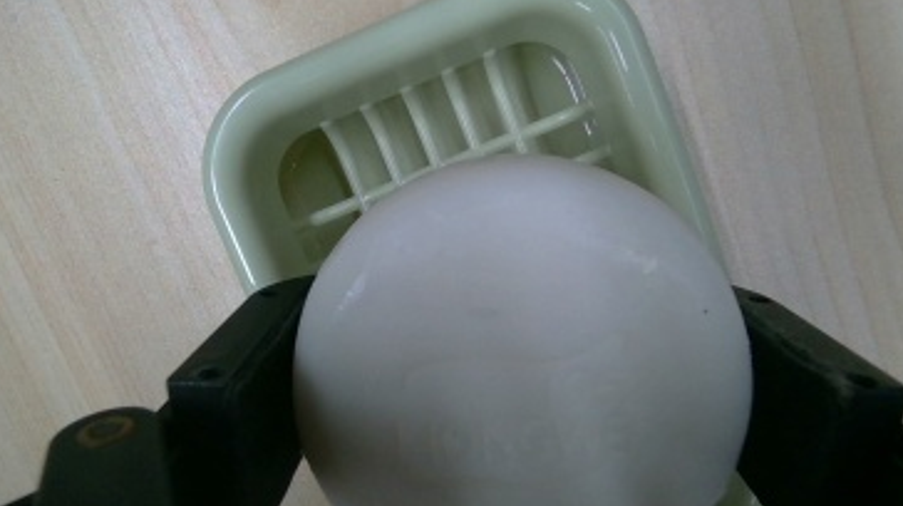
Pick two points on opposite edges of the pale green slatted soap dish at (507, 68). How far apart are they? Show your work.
True size ≈ 8.2 cm
Edge pixels: (207, 144), (667, 107)
Size in the image = √((667 - 207)² + (144 - 107)²) = 461 px
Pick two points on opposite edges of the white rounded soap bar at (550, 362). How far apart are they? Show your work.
True size ≈ 6.1 cm
Edge pixels: (296, 362), (747, 362)
Size in the image = 747 - 296 = 451 px
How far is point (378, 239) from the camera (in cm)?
6.9
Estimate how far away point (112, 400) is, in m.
0.142
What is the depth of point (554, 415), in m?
0.066
